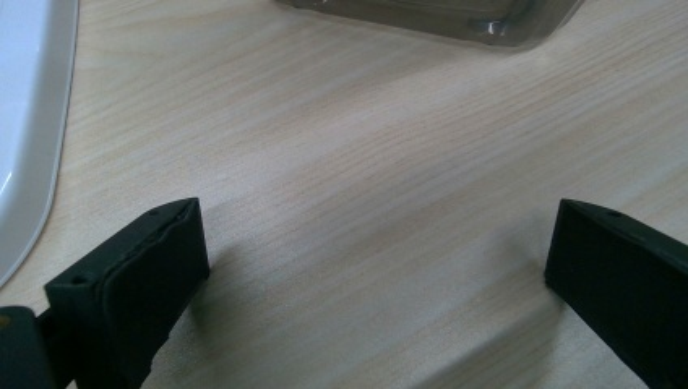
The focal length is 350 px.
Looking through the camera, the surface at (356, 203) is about 11.2 centimeters away.
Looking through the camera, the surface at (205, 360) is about 9.4 centimeters away.
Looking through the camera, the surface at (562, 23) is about 14.4 centimeters away.
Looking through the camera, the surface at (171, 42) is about 14.0 centimeters away.
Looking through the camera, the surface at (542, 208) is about 11.1 centimeters away.
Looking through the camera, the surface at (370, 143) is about 12.1 centimeters away.
